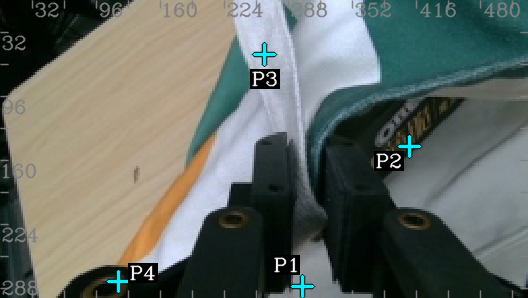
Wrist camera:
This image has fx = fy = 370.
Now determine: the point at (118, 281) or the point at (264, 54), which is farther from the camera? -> point at (264, 54)
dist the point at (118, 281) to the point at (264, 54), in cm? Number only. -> 7
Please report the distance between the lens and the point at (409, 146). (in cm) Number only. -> 22
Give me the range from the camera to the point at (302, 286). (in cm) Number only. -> 21
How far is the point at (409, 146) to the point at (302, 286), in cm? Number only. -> 10
